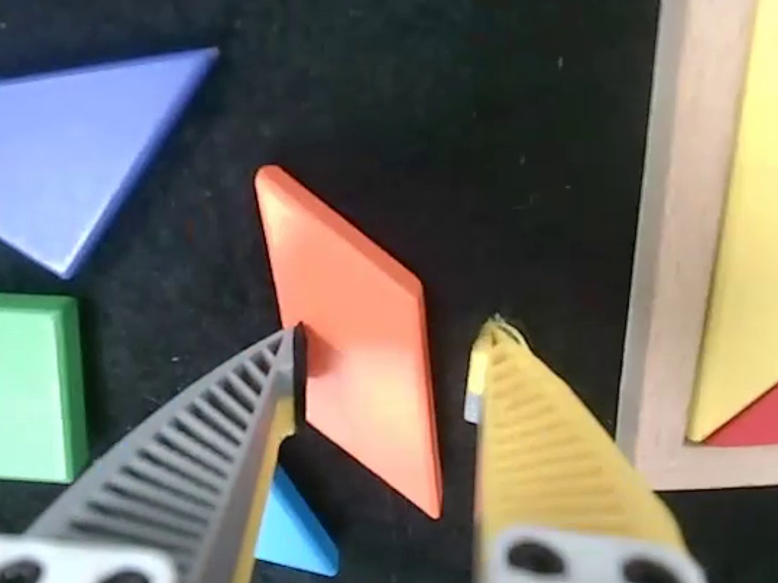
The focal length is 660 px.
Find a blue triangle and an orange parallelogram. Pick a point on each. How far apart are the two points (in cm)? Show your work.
Blue triangle: at (35, 156), depth ≈ 10.7 cm
Orange parallelogram: at (356, 300), depth ≈ 11.7 cm
Gap in the image plane ≈ 5.7 cm
Depth gap = 11.7 - 10.7 = 1.0 cm
Total distance = sqrt(gap in the image plane^2 + depth gap^2) = sqrt(5.7^2 + 1.0^2) = 5.8 cm
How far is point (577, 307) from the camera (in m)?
0.122
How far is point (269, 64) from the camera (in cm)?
10.8
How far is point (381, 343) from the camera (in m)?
0.119
